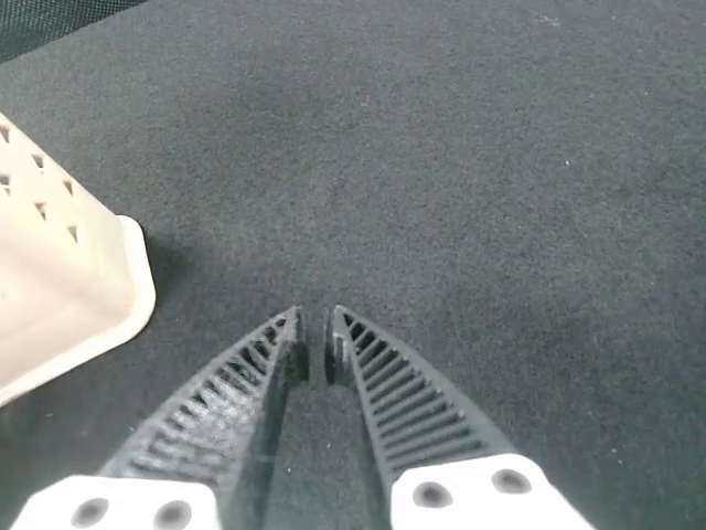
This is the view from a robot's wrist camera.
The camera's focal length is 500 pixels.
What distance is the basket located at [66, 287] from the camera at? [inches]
about 7.1 in
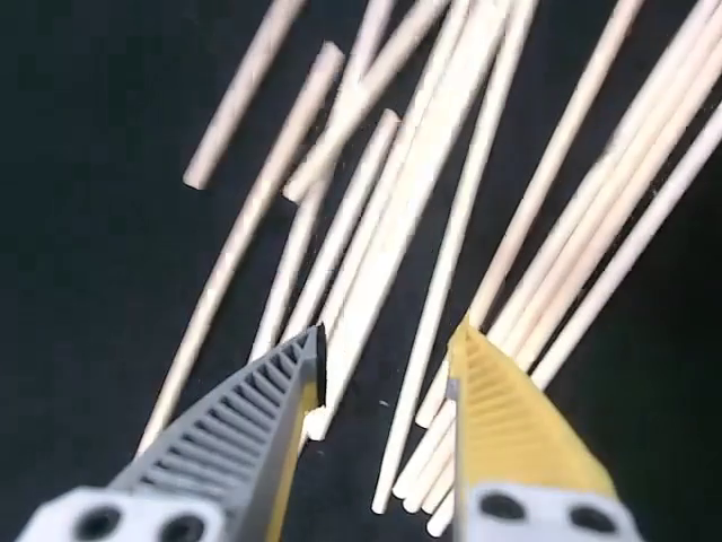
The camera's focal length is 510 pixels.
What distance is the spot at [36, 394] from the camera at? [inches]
about 9.4 in
